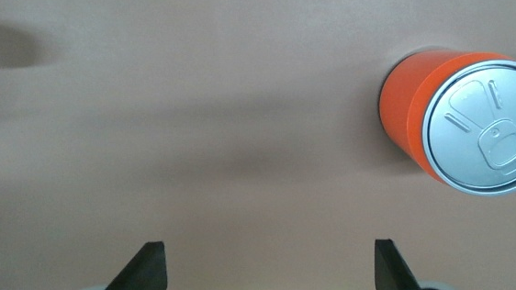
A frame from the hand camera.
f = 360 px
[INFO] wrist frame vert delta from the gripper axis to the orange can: Up 3.0 centimetres
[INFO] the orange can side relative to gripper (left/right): Right
